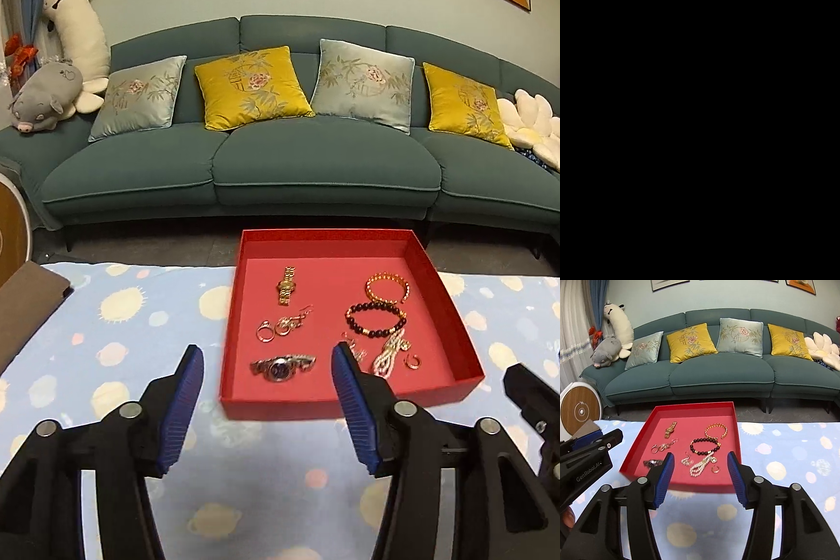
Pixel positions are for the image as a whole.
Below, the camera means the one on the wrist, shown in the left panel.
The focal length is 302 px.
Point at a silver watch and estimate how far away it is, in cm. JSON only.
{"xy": [282, 367], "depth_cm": 27.4}
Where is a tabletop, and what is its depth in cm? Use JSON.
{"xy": [131, 319], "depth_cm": 34.1}
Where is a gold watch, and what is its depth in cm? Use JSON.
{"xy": [286, 285], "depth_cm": 36.4}
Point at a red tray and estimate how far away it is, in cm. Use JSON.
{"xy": [436, 291], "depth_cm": 31.2}
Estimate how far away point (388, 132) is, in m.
0.91
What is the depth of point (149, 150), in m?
0.87
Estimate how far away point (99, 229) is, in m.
1.22
